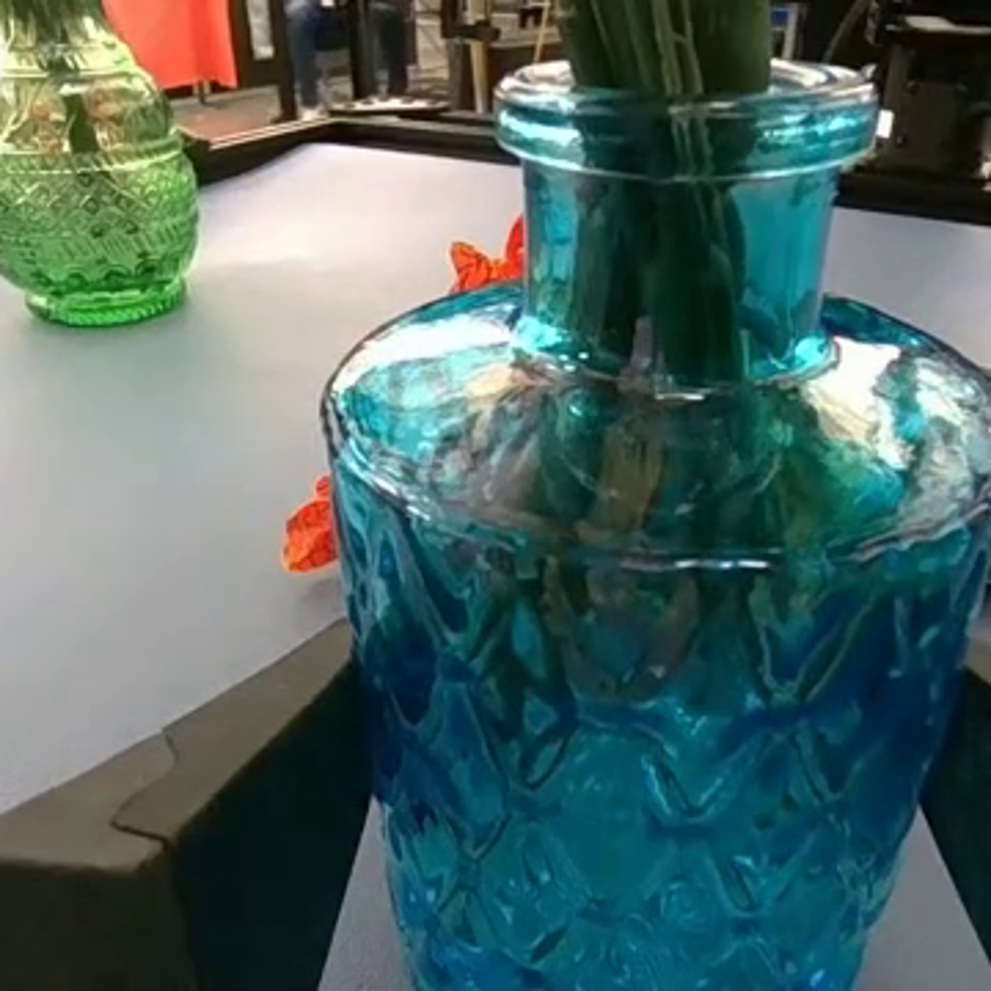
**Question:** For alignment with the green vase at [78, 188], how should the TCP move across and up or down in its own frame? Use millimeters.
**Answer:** 168 millimeters left, 54 millimeters up.

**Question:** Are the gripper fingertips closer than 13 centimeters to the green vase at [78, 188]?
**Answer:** Nope.

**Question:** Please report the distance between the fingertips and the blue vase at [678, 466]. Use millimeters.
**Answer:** Approximately 43 millimeters.

